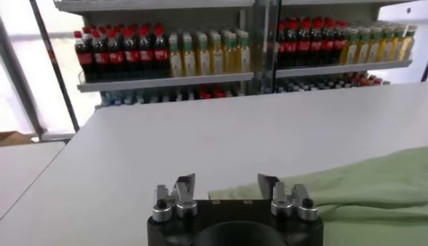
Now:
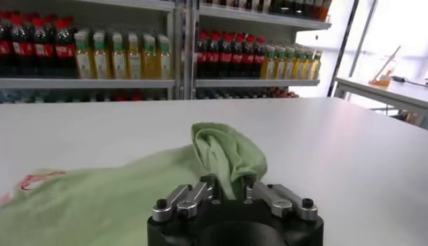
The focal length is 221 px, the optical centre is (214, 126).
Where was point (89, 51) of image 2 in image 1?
[180, 52]
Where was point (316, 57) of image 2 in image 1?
[408, 33]
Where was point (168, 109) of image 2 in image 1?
[273, 102]
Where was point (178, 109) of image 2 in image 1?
[283, 102]
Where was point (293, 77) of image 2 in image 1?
[378, 59]
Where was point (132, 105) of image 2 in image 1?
[241, 99]
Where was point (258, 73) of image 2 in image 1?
[338, 58]
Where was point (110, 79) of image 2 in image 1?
[196, 76]
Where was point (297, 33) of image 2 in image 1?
[381, 8]
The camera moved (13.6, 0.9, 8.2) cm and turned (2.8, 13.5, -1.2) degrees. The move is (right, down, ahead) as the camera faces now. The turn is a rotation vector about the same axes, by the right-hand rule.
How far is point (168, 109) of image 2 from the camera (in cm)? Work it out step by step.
Same point in image 1: (273, 102)
Lens distortion: small
Without the rotation = (273, 102) rotated by (-2.8, -13.5, 1.2) degrees = (220, 114)
Shift in x = 220 - 168 = 52 px
Pixels from centre = 220 - 214 = 6 px
Depth = (focal length * move right - pixels from centre * move ahead) / shift = (221 * 13.6 - 6 * 8.2) / 52 = (3005.6 - 49.2) / 52 = 2956.4 / 52 = 56.9 cm
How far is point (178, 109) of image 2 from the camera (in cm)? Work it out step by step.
Same point in image 1: (283, 102)
Lens distortion: small
Without the rotation = (283, 102) rotated by (-2.8, -13.5, 1.2) degrees = (229, 115)
Shift in x = 229 - 178 = 51 px
Pixels from centre = 229 - 214 = 15 px
Depth = (focal length * move right - pixels from centre * move ahead) / shift = (221 * 13.6 - 15 * 8.2) / 51 = (3005.6 - 123) / 51 = 2882.6 / 51 = 56.5 cm
